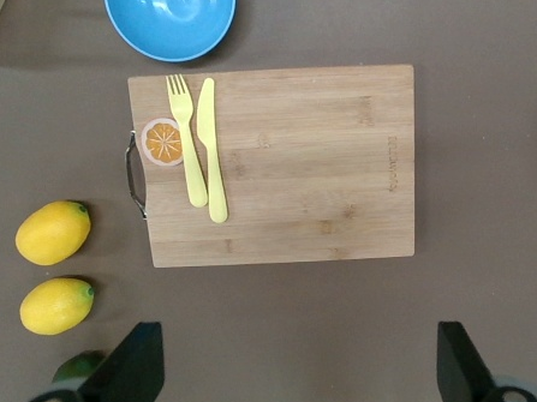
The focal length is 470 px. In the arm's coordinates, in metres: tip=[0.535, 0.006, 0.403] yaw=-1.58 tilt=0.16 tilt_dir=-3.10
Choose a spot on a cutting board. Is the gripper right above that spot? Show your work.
Cutting board: pixel (317, 142)
Going straight down, the gripper lands at: (318, 126)
Gap right in the picture: about -0.002 m
Gap up in the picture: about -0.019 m
Picture right, in the arm's axes = (cos(yaw), sin(yaw)) = (cos(-1.58), sin(-1.58)) = (-0.009, -1.000)
Picture up, in the arm's axes = (-sin(yaw), cos(yaw)) = (1.000, -0.009)
Move = gap right * picture right + gap up * picture up = -0.002 * (-0.009, -1.000) + (-0.019) * (1.000, -0.009) = (-0.019, 0.002) m
Goal = tip + move = (0.535, 0.006) + (-0.019, 0.002) = (0.516, 0.008) m
Length of the move = sqrt((-0.019)^2 + 0.002^2) = 0.019 m
Lined up (within 0.02 m)? 0.019 < 0.02, so yes
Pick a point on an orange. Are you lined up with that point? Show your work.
Orange: pixel (162, 148)
Going straight down, the gripper lands at: (318, 126)
Gap right in the picture: about -0.183 m
Gap up in the picture: about -0.022 m
Picture right, in the arm's axes = (cos(yaw), sin(yaw)) = (cos(-1.58), sin(-1.58)) = (-0.009, -1.000)
Picture up, in the arm's axes = (-sin(yaw), cos(yaw)) = (1.000, -0.009)
Move = gap right * picture right + gap up * picture up = -0.183 * (-0.009, -1.000) + (-0.022) * (1.000, -0.009) = (-0.020, 0.183) m
Goal = tip + move = (0.535, 0.006) + (-0.020, 0.183) = (0.515, 0.189) m
Length of the move = sqrt((-0.020)^2 + 0.183^2) = 0.184 m
Lined up (within 0.02 m)? 0.184 >= 0.02, so no
